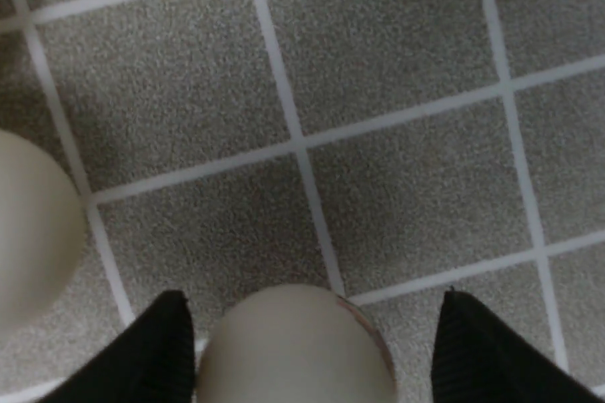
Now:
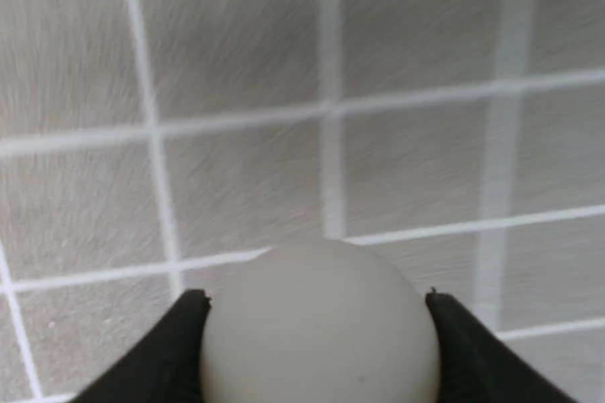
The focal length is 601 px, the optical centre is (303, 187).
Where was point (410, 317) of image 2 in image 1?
moved
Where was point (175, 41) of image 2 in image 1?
out of view
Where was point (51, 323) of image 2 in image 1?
out of view
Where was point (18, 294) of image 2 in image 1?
out of view
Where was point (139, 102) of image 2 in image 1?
out of view
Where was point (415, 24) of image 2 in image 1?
out of view
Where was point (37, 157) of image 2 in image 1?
out of view
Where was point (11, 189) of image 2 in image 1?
out of view
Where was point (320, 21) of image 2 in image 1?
out of view
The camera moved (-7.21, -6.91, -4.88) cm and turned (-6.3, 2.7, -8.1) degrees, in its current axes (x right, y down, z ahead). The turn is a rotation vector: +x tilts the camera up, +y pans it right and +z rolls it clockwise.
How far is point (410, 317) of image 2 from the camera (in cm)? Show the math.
Same point in image 1: it moved, so can't triangulate
Depth ≈ 10.1 cm
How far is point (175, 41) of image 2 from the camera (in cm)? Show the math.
Same point in image 1: out of view, so can't triangulate
Depth ≈ 13.9 cm
